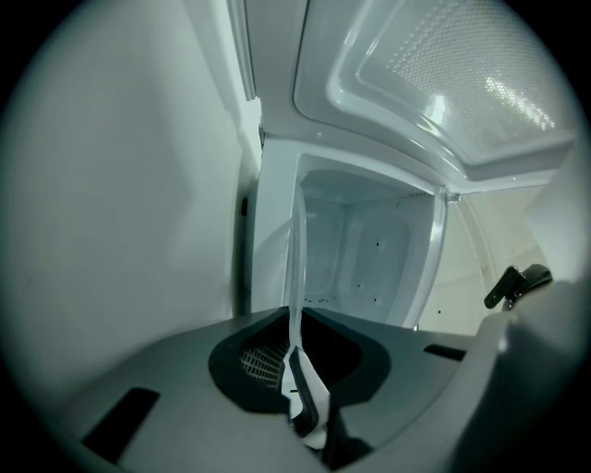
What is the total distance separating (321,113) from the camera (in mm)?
63

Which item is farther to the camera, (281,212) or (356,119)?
(281,212)

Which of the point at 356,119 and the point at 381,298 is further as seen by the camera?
the point at 381,298

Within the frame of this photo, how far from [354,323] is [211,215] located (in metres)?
0.105

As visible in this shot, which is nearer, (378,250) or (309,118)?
(309,118)

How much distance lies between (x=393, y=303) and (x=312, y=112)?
10.11 inches

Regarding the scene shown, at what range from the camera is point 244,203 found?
13.1 centimetres

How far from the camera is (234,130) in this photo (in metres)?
0.079

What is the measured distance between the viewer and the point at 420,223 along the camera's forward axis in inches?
5.89

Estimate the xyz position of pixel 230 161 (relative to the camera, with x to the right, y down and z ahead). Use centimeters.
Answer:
(-4.7, -5.5, 8.8)

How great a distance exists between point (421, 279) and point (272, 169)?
214mm

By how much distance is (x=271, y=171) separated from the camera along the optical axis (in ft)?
0.329

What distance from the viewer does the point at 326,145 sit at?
97 mm

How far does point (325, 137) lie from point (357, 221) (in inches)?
11.32

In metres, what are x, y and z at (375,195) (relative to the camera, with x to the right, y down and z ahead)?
(0.137, -0.072, 0.215)

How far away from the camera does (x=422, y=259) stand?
143 mm

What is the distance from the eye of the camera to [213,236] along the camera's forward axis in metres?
0.081

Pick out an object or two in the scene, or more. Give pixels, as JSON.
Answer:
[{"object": "plate", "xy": [295, 269]}]
